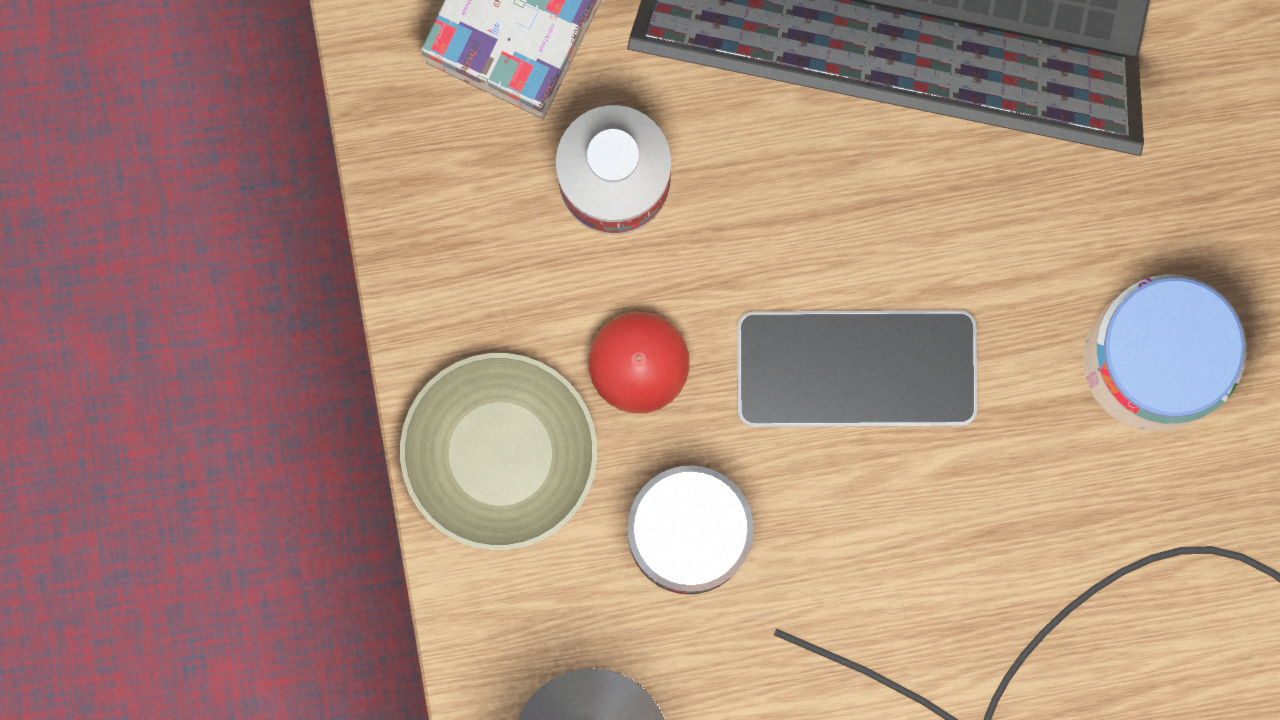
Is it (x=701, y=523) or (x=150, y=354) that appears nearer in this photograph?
(x=701, y=523)

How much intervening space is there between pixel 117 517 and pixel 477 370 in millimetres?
723

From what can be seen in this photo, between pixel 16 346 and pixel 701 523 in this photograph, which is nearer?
pixel 701 523

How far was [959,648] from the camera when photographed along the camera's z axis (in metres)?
2.834

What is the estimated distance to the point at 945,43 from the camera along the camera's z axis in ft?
9.153

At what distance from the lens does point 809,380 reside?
111.68 inches

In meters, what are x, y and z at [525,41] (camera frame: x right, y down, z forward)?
(-0.069, -0.191, 2.795)

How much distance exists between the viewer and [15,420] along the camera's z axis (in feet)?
11.413

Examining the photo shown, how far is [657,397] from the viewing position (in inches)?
110.15

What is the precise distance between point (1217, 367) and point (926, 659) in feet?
0.862

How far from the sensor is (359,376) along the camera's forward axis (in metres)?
3.480

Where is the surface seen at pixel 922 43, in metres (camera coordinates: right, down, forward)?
(0.169, -0.189, 2.780)

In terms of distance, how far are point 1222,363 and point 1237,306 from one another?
0.123m

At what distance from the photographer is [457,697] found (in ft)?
9.292

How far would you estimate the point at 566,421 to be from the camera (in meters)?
2.829

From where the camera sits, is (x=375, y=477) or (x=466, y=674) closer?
(x=466, y=674)

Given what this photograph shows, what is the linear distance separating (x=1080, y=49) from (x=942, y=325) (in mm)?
188
